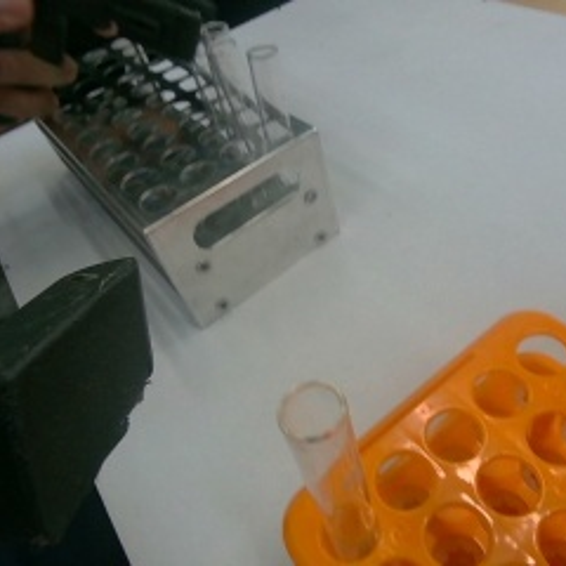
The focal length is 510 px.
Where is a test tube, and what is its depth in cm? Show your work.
Location: (314, 418)
Edge pixels: (302, 478), (360, 464)
Size in the image = sqrt((360 - 302)**2 + (478 - 464)**2) = 60 px
Real size ~ 1.3 cm
Distance = focal length * real size / size in the image = 510 * 1.3 / 60 = 11.1 cm
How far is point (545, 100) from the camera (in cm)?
37.1
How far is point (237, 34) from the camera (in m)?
0.55
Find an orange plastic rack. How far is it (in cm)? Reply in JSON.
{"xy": [527, 472], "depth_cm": 15.6}
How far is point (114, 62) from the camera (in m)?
0.37
